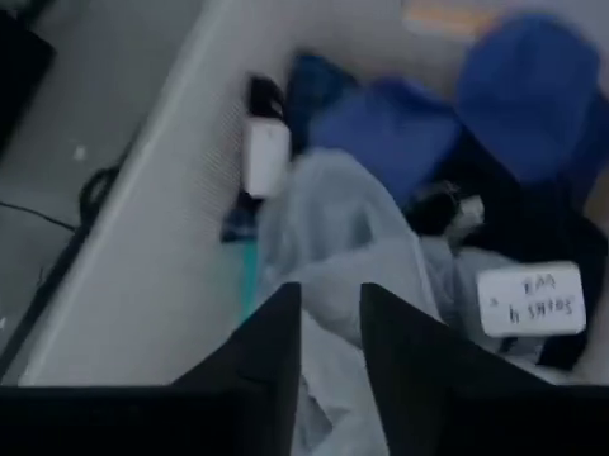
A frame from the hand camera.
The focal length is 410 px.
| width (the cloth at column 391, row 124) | 7.7 centimetres |
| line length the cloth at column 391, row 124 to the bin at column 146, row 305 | 23.5 centimetres |
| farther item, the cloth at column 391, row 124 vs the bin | the bin |
